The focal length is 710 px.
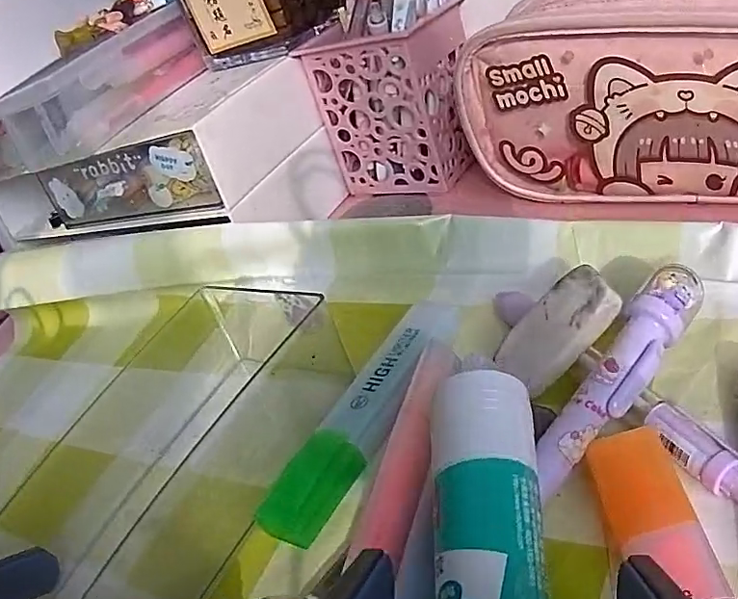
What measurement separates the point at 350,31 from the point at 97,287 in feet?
0.632

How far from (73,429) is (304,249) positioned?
0.478ft

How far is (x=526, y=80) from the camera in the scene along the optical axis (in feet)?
1.012

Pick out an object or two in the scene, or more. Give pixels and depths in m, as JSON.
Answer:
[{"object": "glue stick", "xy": [491, 551], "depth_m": 0.160}]

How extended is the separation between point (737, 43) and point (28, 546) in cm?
36.3

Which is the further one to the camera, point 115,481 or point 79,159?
point 79,159

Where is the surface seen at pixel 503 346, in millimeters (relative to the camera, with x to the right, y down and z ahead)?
(48, 17, 255)

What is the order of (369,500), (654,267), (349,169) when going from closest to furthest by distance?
1. (369,500)
2. (654,267)
3. (349,169)

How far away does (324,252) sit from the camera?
34.9 cm

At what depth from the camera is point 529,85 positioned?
0.309 m

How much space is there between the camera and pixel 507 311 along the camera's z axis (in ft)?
0.928

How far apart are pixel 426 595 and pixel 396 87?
0.275 meters

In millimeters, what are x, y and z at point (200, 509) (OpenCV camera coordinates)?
(-65, 77, 259)

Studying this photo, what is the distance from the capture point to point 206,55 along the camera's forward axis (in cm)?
41.0

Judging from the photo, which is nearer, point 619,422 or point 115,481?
point 619,422

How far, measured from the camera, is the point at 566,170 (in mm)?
330

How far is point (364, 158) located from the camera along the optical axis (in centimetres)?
41.1

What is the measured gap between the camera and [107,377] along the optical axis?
0.361 metres
